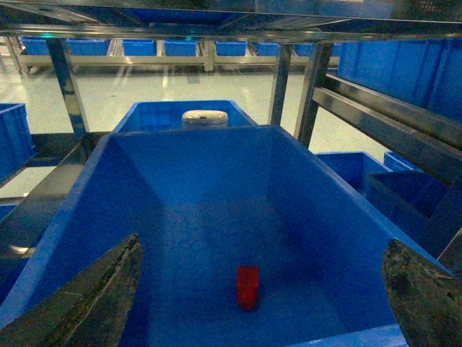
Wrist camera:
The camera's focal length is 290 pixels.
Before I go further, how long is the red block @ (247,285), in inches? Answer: roughly 2.4 inches
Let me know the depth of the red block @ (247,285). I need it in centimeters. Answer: roughly 39.5 centimeters
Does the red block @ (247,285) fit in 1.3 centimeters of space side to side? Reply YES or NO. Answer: NO
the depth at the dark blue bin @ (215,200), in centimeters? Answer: roughly 65.5 centimeters
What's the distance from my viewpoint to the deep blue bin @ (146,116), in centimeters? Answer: roughly 97.1 centimeters
